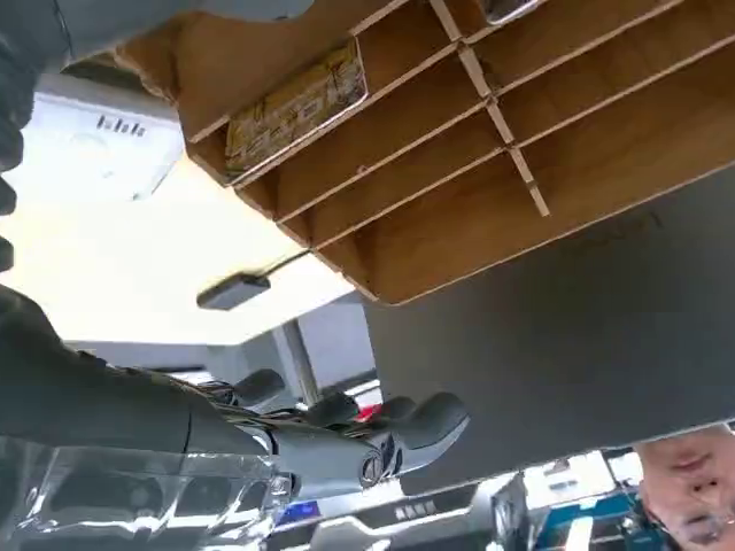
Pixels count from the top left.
[request] I need to know if the card @ column 298, row 106 is closer than 9 centimeters to the camera.
[reply] no
[request] I want the one farther from the camera, the point at column 643, row 63 or the point at column 217, row 366.
[reply] the point at column 217, row 366
[request] Is the point at column 544, row 123 located more distant from the camera compared to the point at column 90, row 203?
[reply] no
[request] Farther one, the point at column 194, row 102 or the point at column 279, row 175?
[reply] The point at column 279, row 175 is the more distant one.
[request] From the camera, how far is the point at column 732, row 78 in cm?
[reply] The camera is 23.2 centimeters from the point at column 732, row 78.
[request] In three-dimensional space, how far apart are the card @ column 298, row 106 and the point at column 732, row 78 in cm?
[reply] About 20.4 centimeters.
[request] I'm wondering how far the point at column 279, row 175 is from the point at column 194, row 102. [cm]
[reply] Best guess: 5.2 centimeters.
